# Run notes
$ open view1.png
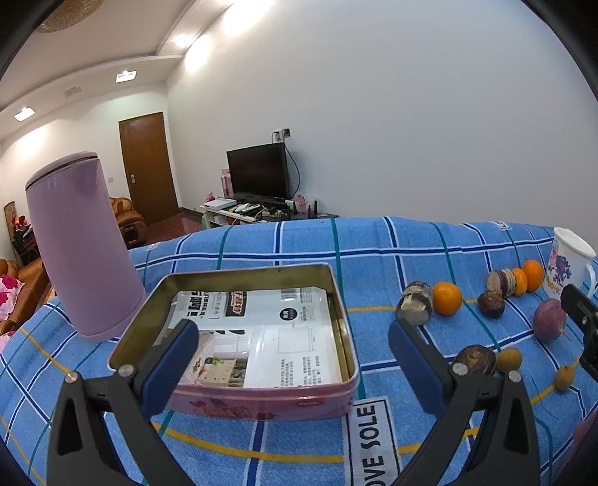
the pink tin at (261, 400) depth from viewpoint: 12 cm
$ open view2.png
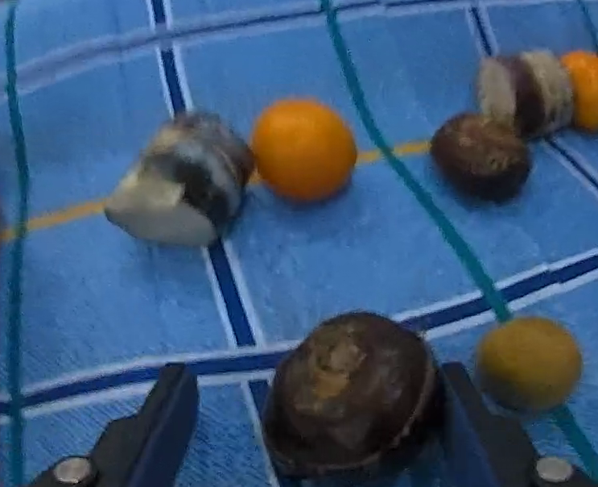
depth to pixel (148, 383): 13 cm
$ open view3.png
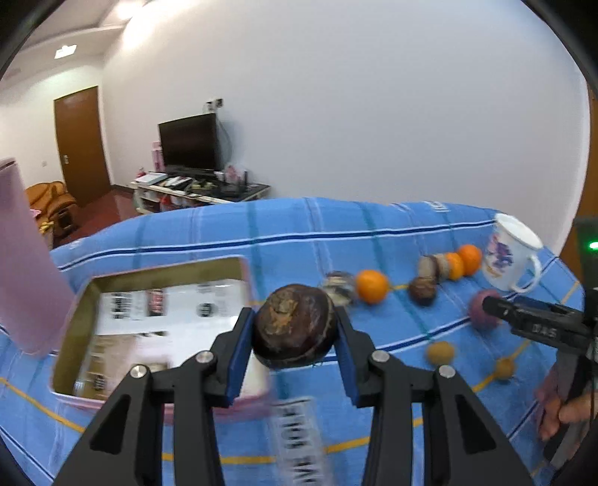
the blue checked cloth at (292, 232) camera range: 29 cm
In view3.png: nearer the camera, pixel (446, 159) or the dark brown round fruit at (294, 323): The dark brown round fruit at (294, 323)
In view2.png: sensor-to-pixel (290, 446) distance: 10 cm
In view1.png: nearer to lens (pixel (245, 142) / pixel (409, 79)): Pixel (409, 79)
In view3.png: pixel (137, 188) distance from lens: 191 cm
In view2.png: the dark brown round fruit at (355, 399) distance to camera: 10 cm
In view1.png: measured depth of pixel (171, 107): 299 cm
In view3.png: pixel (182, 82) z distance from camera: 139 cm
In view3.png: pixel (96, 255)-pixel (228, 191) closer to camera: Pixel (96, 255)
